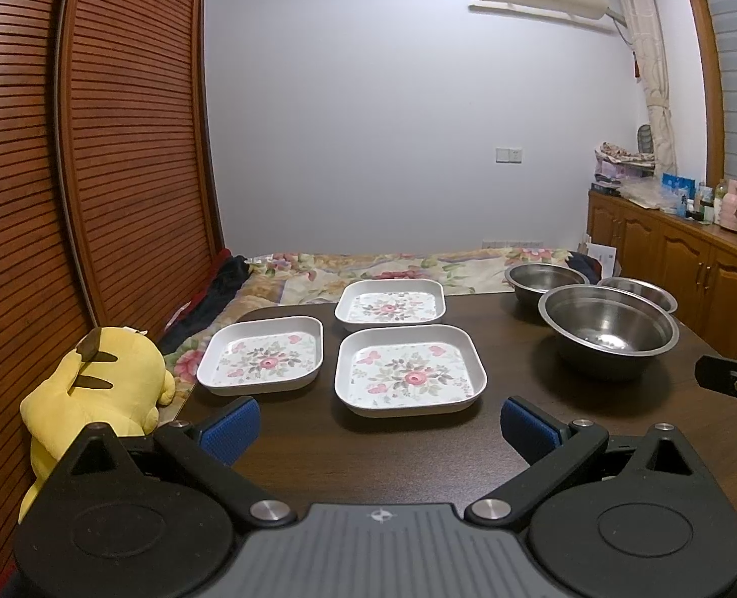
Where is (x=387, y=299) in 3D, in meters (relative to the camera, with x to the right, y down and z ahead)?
(0.029, 0.000, 0.585)

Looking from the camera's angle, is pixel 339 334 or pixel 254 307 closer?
pixel 339 334

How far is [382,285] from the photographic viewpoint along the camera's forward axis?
0.61 m

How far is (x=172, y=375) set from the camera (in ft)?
2.59

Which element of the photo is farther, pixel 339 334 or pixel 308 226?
pixel 308 226

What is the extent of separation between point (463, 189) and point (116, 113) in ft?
6.36

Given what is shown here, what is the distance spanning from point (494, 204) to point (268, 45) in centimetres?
177.3

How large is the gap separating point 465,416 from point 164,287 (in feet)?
3.42

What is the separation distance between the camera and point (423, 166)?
7.115ft

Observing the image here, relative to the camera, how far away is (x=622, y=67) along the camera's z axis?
1733 mm

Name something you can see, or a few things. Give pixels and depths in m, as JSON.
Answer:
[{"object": "flowered bedspread", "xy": [380, 267], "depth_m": 1.553}, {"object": "dark wooden table", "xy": [289, 463], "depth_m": 0.290}, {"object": "yellow plush toy", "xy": [95, 382], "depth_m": 0.573}]

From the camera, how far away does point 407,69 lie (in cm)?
193.3

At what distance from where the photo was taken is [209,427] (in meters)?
0.11

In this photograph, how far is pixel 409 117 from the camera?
205.4cm

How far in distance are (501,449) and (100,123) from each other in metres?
1.06

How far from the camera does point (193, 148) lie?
1.22 metres

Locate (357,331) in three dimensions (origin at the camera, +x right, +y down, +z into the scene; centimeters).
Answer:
(-1.4, 4.2, 48.5)

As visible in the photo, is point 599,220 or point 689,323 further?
point 599,220
